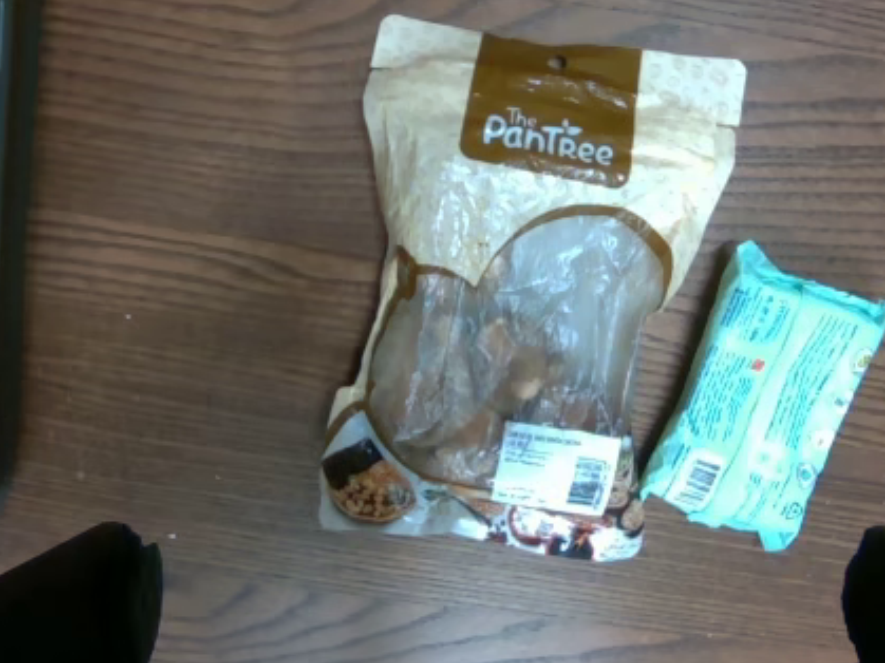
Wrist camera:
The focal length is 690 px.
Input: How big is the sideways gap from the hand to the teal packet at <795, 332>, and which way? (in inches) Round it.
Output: 5 in to the right
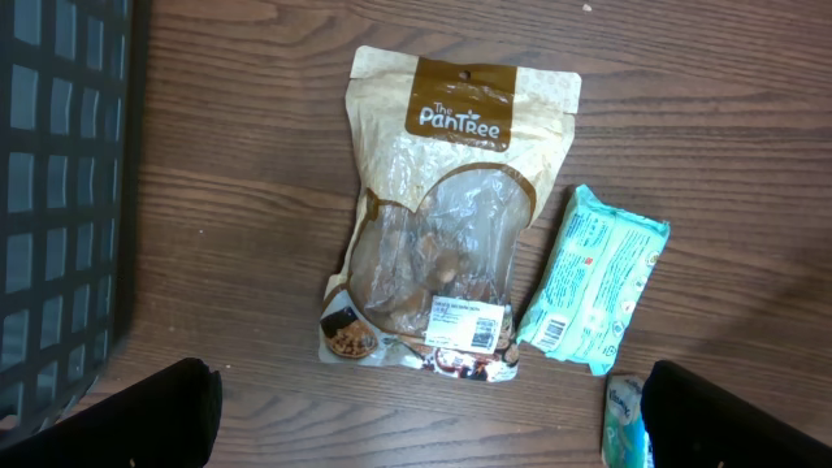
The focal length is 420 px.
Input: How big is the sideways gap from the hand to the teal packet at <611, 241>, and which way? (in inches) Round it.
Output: 5 in to the right
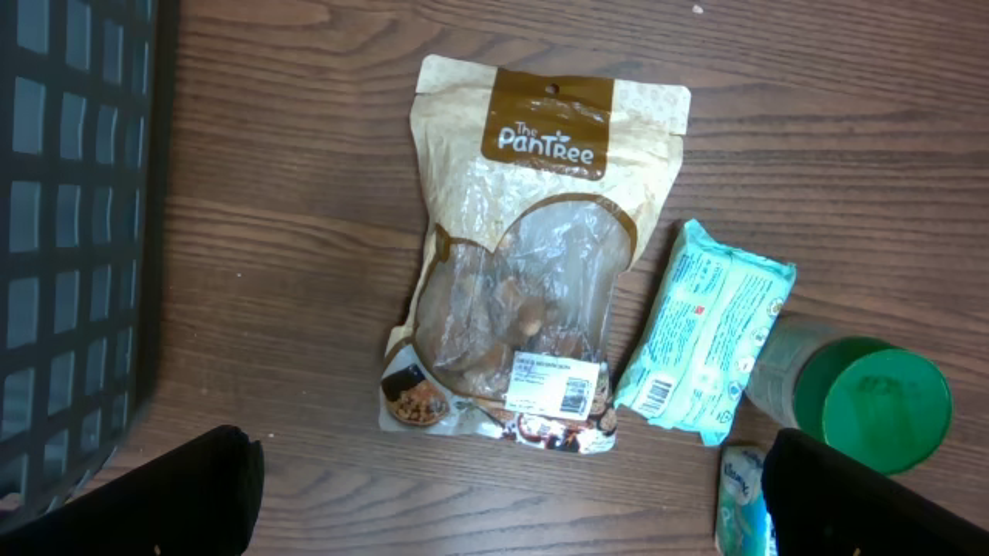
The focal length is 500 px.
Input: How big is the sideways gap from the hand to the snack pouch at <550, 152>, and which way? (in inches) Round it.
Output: 1 in to the right
